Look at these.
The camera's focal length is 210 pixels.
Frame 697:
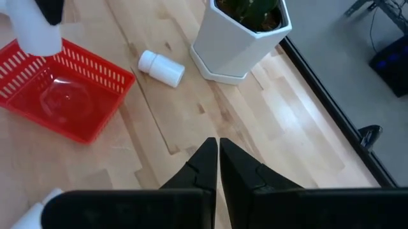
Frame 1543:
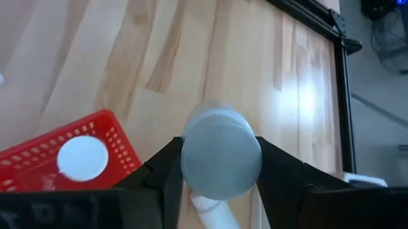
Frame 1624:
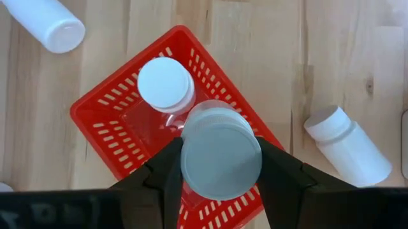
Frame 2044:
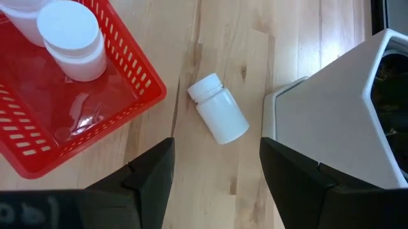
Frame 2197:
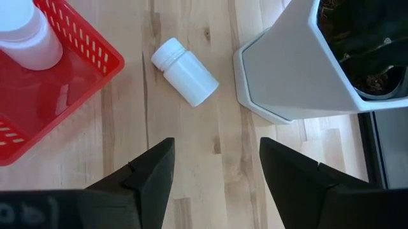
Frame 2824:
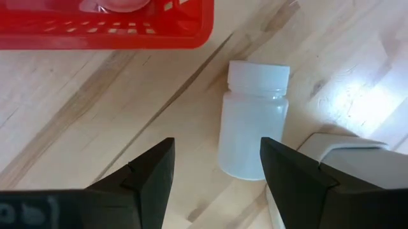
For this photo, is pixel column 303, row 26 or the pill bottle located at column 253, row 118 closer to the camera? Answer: the pill bottle located at column 253, row 118
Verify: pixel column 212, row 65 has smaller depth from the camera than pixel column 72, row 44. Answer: no
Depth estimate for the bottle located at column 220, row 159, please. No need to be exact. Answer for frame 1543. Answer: 3 inches
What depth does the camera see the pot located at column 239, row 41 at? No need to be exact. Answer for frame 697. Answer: 12 inches
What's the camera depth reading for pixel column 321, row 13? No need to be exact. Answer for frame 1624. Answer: 9 inches
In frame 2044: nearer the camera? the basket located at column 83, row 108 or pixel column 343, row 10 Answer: the basket located at column 83, row 108
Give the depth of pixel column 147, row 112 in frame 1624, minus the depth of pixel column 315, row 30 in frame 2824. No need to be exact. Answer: 2 inches
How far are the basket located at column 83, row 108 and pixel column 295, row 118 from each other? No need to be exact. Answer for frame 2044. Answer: 8 inches
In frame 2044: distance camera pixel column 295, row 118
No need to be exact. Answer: 9 inches
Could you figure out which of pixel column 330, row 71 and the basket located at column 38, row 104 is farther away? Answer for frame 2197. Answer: the basket located at column 38, row 104
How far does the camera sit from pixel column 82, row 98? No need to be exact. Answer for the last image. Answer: 5 inches
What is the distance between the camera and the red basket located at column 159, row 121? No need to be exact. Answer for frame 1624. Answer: 8 inches
